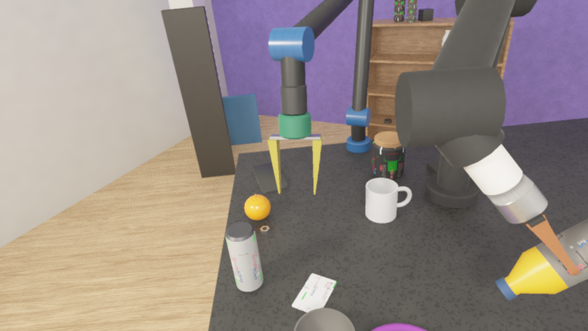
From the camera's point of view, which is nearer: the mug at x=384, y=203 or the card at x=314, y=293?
the card

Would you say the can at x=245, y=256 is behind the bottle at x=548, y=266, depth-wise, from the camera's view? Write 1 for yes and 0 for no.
1

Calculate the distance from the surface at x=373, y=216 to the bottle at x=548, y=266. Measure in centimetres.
roughly 38.7 centimeters

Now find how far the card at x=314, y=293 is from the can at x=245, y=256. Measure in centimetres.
roughly 15.1 centimeters

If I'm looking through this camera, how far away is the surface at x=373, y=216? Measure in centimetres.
roughly 82.5 centimeters

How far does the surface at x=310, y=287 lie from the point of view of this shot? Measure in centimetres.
roughly 67.6 centimeters

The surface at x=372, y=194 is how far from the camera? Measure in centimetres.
roughly 80.0 centimeters

